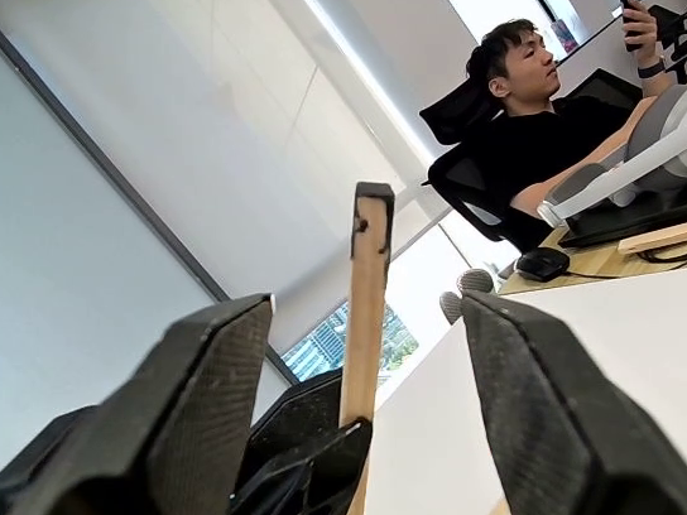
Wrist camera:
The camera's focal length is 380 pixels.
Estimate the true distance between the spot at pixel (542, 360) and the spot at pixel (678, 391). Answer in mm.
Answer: 310 mm
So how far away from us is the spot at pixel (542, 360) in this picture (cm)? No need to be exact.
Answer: 6 cm
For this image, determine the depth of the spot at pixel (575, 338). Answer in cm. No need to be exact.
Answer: 6 cm
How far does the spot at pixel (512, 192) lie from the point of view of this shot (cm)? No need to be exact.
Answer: 105 cm
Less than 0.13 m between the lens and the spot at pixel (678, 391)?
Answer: No
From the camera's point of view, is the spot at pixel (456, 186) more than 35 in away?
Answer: Yes
